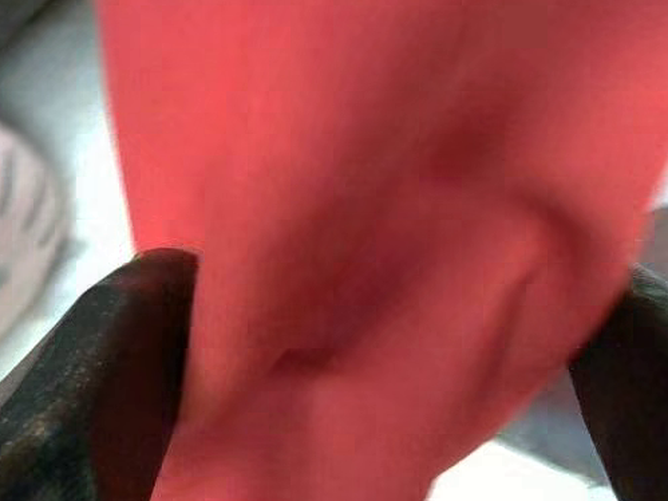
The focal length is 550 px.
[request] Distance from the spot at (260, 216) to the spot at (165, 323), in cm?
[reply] Straight line: 1.9 centimetres.
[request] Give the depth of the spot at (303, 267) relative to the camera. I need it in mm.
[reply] Approximately 69 millimetres.
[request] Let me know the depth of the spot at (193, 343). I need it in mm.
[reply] About 75 millimetres.
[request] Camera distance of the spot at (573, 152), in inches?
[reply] It's roughly 2.7 inches from the lens.
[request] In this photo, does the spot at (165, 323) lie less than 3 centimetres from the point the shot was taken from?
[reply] No
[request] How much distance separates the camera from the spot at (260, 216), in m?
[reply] 0.065 metres.
